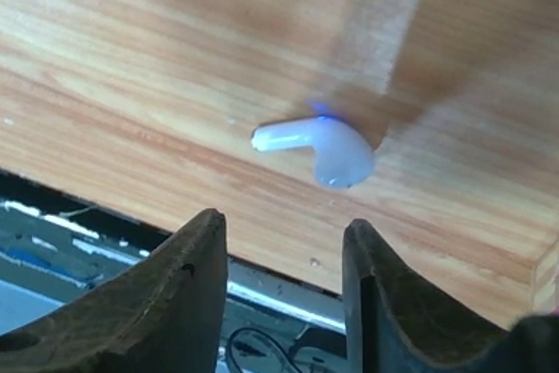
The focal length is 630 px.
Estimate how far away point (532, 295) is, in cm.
17.4
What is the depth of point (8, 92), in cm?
18.3
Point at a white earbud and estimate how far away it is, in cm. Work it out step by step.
Position in the image: (325, 134)
Opposite edges: (278, 124), (371, 173)
Apparent span = √((371 - 278)² + (173 - 124)²) = 105 px
Physical span ≈ 2.5 cm
Depth = focal length × physical span / apparent span = 630 × 2.5 / 105 = 15.0 cm
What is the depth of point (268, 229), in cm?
20.7
